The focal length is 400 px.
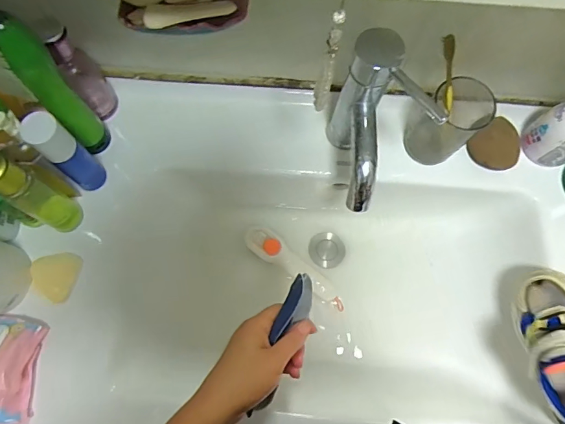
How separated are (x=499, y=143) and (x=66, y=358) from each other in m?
0.617

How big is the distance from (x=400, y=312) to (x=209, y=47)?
473mm

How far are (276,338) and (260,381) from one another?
0.147ft

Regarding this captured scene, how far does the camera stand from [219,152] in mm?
600

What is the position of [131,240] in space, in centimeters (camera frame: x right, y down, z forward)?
(-19.6, 3.7, 51.1)

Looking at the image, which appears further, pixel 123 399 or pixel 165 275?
pixel 165 275

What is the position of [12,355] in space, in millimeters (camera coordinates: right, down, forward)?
(-293, 156, 421)

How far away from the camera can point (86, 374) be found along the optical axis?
0.472m

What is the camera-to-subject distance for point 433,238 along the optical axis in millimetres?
633

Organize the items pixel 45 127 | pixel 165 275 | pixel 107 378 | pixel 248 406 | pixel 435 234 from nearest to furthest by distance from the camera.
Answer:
pixel 248 406
pixel 45 127
pixel 107 378
pixel 165 275
pixel 435 234

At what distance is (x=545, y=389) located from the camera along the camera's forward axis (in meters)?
0.450

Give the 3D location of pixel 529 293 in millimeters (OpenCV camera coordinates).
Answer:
(298, 99, 507)

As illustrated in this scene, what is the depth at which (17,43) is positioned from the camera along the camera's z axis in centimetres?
35.7

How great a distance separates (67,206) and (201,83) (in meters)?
0.247

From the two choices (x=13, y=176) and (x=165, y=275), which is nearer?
(x=13, y=176)

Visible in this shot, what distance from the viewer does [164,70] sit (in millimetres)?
560

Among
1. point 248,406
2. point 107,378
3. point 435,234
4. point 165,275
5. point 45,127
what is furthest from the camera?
point 435,234

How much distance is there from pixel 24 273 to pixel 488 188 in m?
0.630

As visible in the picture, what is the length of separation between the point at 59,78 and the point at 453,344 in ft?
2.010

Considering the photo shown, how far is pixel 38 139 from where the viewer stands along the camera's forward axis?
0.404m

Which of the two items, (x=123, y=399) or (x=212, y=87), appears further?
(x=212, y=87)

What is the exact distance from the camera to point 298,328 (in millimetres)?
417

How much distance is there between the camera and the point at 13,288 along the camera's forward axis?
0.449 m
